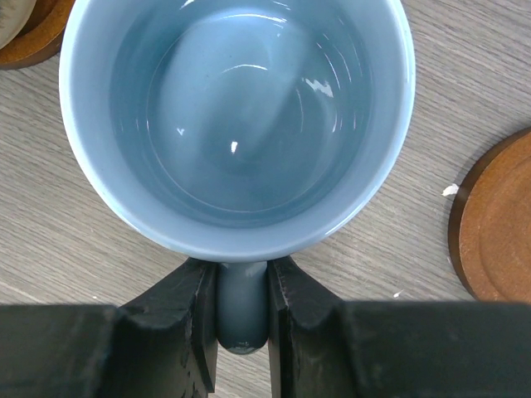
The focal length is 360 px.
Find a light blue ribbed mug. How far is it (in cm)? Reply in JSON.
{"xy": [175, 70], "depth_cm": 14.0}
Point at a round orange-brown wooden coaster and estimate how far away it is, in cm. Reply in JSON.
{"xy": [527, 225], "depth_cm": 18.0}
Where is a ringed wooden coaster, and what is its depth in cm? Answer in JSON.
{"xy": [31, 49], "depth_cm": 17.2}
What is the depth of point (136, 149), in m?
0.120
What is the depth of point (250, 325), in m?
0.110
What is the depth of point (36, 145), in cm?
19.2
